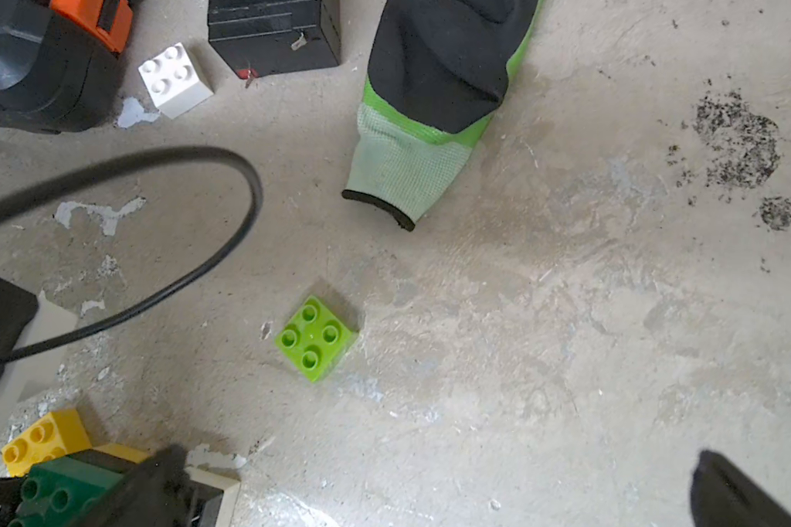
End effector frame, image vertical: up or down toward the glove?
up
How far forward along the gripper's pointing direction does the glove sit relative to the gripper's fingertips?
26.4cm
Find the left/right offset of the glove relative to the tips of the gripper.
1.8cm right
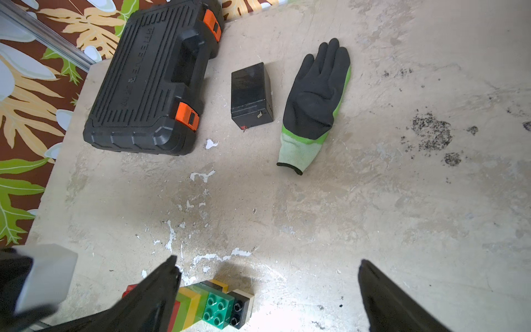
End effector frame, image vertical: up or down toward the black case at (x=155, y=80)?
up
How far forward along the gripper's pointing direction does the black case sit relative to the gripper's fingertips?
36.3cm
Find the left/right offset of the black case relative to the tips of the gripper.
23.4cm left
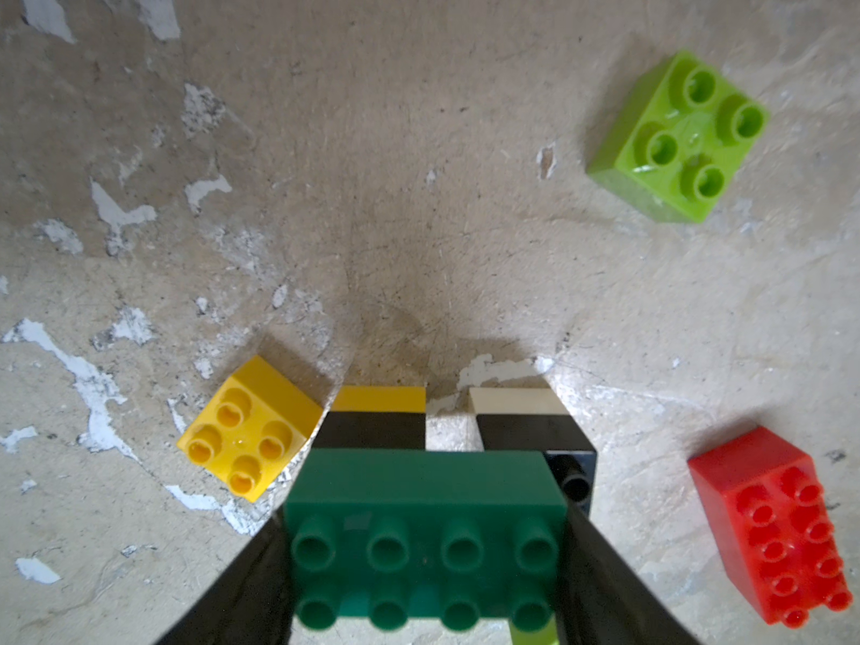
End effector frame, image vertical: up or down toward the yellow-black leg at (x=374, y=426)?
up
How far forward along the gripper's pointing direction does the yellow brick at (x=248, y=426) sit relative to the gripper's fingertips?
2.8cm
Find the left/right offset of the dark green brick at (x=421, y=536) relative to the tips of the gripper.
0.2cm left
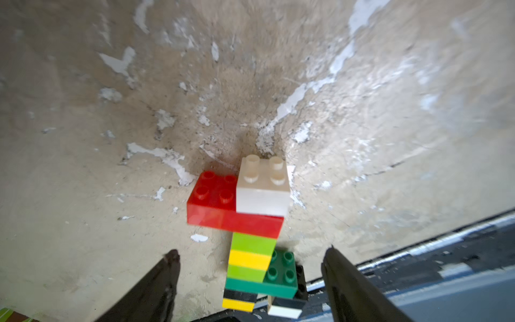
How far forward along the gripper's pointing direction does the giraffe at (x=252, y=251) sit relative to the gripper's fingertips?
3.0cm
